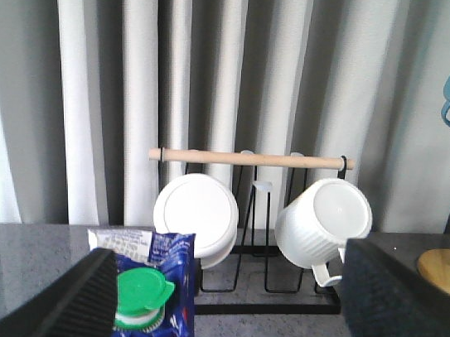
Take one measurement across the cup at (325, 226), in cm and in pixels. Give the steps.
Physical size ~ 11.5 cm
Opposite edges: (295, 264), (357, 189)
Size in pixels = sqrt((357 - 295)**2 + (264 - 189)**2) = 97 px
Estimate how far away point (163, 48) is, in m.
0.56
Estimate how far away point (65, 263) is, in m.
0.55
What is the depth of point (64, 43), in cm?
53.3
